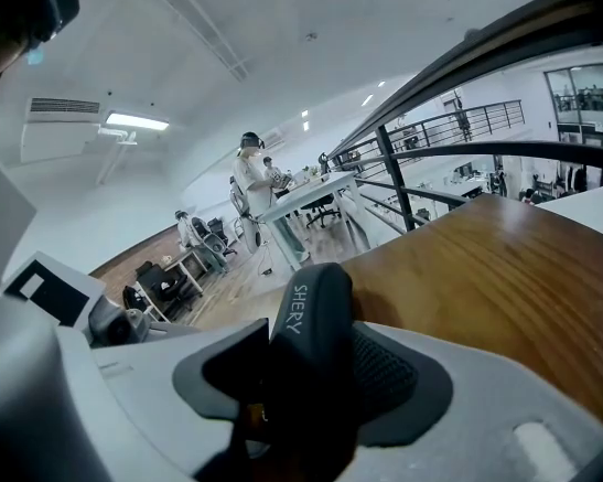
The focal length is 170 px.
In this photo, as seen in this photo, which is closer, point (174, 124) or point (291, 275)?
point (291, 275)

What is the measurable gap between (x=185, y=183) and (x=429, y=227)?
501.9 cm

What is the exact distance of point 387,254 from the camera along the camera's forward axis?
0.700ft

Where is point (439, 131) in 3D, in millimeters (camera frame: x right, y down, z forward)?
(3533, -2862, 3086)

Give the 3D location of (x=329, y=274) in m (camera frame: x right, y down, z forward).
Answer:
(0.022, 0.026, 0.130)

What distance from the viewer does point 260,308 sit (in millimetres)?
255

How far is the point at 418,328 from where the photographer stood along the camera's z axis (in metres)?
0.11

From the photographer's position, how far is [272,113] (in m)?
2.94

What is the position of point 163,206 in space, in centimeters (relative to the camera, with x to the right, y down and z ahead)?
(-336.6, -83.2, 342.8)

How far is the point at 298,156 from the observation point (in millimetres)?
5653

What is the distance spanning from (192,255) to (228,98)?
3.76 metres

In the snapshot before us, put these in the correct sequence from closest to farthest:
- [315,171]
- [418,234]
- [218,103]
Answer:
[418,234]
[315,171]
[218,103]

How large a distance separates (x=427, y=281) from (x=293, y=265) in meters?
1.33

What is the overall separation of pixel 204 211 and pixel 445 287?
5.62 metres

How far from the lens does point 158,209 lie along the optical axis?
327.1cm

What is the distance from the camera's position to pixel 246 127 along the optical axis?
10.179 feet

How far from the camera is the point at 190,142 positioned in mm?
3223

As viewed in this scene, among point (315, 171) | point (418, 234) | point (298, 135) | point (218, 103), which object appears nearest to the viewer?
point (418, 234)

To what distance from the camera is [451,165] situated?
2787 mm

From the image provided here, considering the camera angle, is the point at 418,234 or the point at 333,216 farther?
the point at 333,216

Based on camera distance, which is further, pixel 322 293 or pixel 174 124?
pixel 174 124

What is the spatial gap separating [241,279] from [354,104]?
618.3 cm

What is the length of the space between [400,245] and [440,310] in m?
0.12
